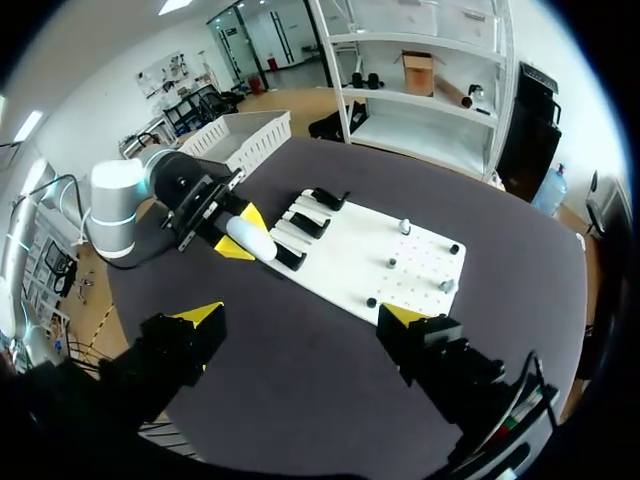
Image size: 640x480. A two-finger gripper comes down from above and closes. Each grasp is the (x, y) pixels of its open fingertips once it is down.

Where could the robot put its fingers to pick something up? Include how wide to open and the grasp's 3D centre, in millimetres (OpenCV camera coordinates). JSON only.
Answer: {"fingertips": [[443, 275], [452, 297]], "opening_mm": 35, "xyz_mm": [183, 69, 226]}

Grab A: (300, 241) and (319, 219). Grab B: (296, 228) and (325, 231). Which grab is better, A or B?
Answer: A

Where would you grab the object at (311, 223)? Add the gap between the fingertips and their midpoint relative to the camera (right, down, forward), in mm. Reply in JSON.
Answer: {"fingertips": [[304, 240], [319, 220]], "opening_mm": 42, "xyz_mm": [7, -5, 326]}

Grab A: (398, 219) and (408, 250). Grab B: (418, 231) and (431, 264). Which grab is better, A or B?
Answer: A

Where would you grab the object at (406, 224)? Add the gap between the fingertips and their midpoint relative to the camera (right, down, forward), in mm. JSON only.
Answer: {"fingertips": [[390, 231], [414, 237]], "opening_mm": 36, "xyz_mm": [135, 1, 282]}

